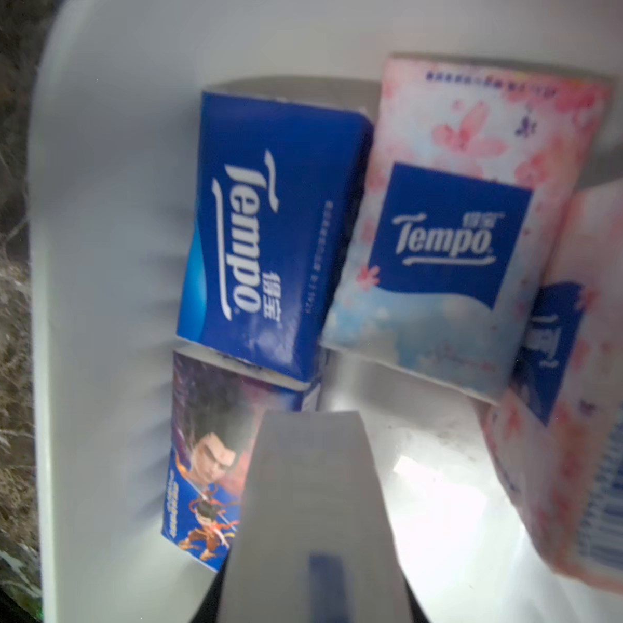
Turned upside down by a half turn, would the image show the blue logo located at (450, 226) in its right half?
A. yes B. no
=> B.
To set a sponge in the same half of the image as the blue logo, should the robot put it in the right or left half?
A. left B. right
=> B.
